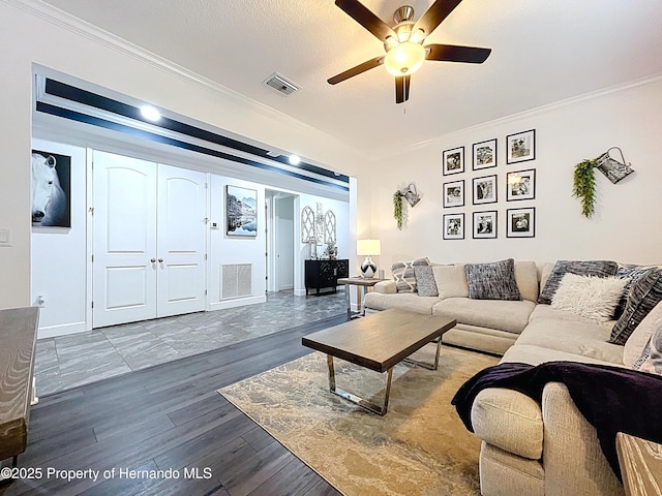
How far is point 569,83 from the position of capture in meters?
2.91

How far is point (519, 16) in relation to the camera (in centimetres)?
204

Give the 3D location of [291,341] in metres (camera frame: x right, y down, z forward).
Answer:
(-0.44, 1.05, 3.25)

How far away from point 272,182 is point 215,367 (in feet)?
13.7

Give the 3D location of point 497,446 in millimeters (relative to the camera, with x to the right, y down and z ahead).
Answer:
(652, 782, 1141)

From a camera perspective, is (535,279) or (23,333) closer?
(23,333)

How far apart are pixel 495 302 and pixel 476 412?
219cm

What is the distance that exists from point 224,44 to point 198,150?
2395 millimetres

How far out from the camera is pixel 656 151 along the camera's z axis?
112 inches

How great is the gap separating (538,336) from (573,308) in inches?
33.8

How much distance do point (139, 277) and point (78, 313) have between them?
0.78m

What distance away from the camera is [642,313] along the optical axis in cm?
168

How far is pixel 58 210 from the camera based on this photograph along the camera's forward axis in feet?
11.5

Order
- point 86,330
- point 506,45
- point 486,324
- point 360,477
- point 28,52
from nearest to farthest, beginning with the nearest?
1. point 360,477
2. point 28,52
3. point 506,45
4. point 486,324
5. point 86,330

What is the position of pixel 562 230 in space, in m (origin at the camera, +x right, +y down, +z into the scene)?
(2.66, -0.20, 3.35)

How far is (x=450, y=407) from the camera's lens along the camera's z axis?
1.90 m

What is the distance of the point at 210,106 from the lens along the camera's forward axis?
2912 mm

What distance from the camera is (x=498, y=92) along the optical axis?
306cm

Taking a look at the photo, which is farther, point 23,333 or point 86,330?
point 86,330

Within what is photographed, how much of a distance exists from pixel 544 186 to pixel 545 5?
6.75 feet

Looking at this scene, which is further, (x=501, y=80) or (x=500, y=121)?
(x=500, y=121)

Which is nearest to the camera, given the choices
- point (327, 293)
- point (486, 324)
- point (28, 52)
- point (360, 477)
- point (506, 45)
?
point (360, 477)

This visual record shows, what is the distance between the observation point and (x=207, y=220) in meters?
4.92
